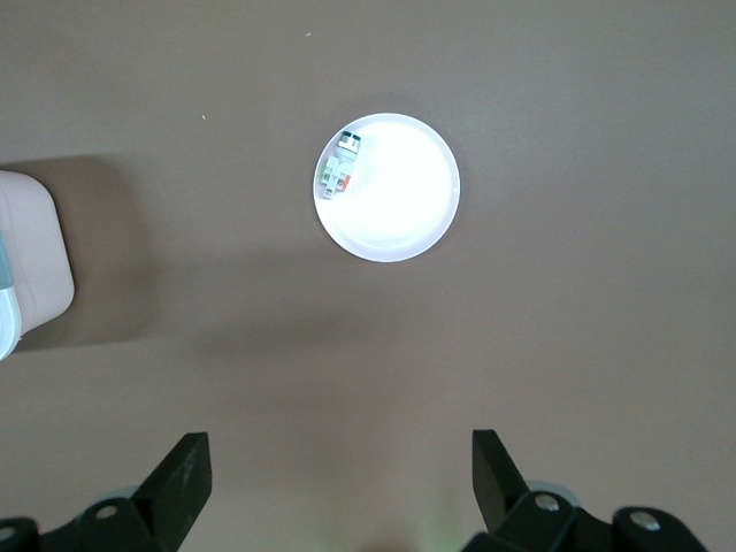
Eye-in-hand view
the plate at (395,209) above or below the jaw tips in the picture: above
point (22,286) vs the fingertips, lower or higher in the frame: higher
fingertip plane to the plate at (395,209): 43.2 centimetres
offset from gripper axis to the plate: 4.7 centimetres right, 9.9 centimetres up
